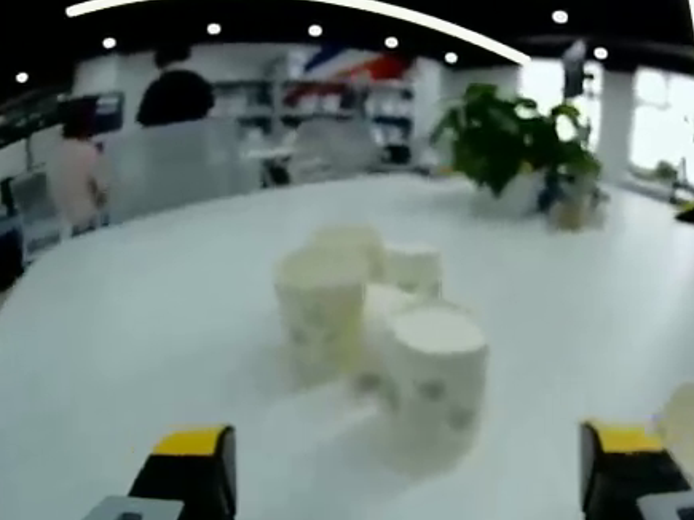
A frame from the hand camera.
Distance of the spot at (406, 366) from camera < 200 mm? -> Yep
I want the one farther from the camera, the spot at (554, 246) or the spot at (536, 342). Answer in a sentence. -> That would be the spot at (554, 246).
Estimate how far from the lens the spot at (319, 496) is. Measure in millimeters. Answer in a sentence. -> The camera is 155 mm from the spot at (319, 496).
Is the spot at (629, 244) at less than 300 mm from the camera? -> Nope
